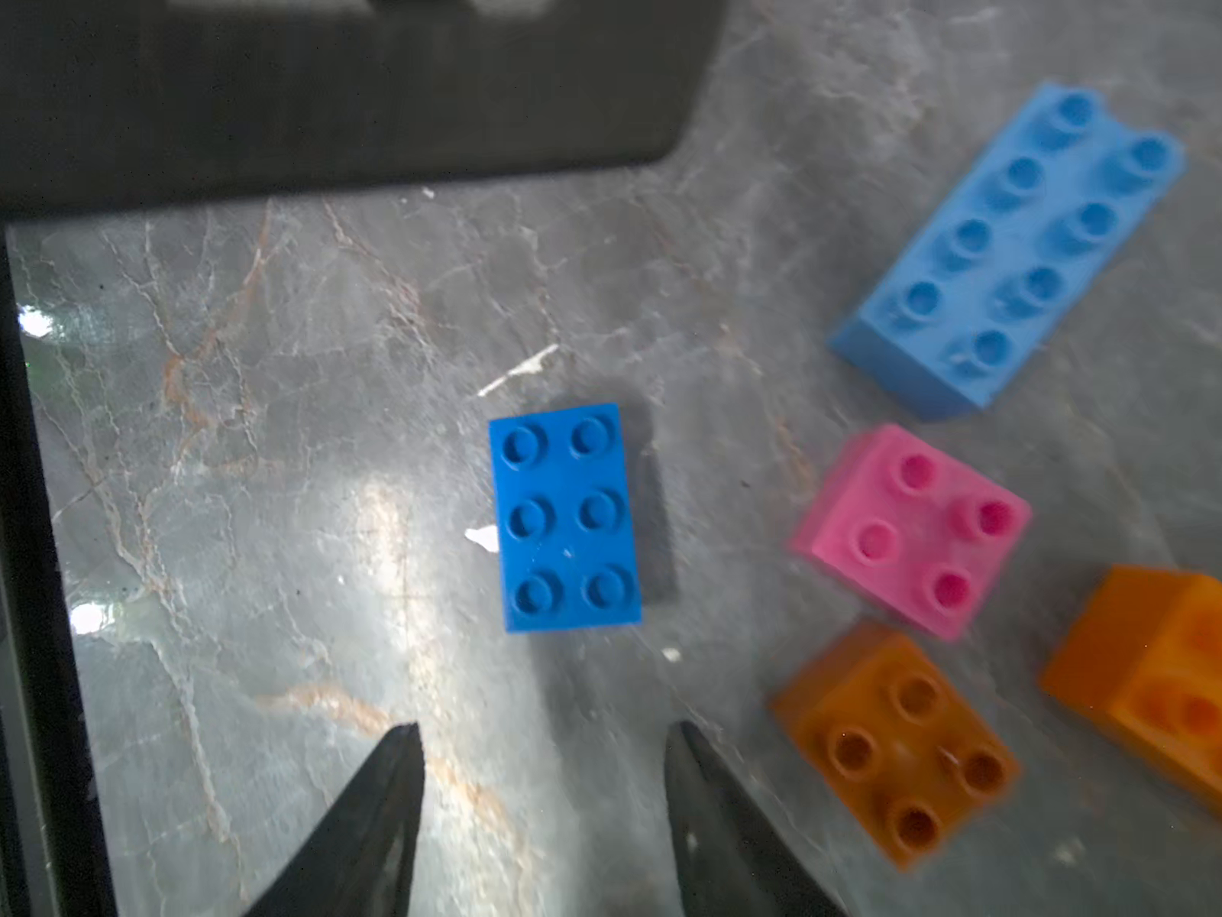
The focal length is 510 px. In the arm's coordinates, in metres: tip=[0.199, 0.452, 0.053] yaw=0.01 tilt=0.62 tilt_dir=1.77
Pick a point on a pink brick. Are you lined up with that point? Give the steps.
Pink brick: pixel (909, 526)
Where the gripper would land if lowered straight down: (565, 689)
Offset right in the image ≈ 0.074 m
Offset up in the image ≈ 0.039 m
Image right, in the arm's axes = (cos(yaw), sin(yaw)) = (cos(0.01), sin(0.01)) = (1.000, 0.010)
Image up, in the arm's axes = (-sin(yaw), cos(yaw)) = (-0.010, 1.000)
Move = offset right · image right + offset up · image up = 0.074 · (1.000, 0.010) + 0.039 · (-0.010, 1.000) = (0.074, 0.040) m
New position = tip + move = (0.199, 0.452) + (0.074, 0.040) = (0.273, 0.492) m
Length of the move = √(0.074² + 0.040²) = 0.084 m
Lined up (within 0.02 m)? 0.084 ≥ 0.02, so no
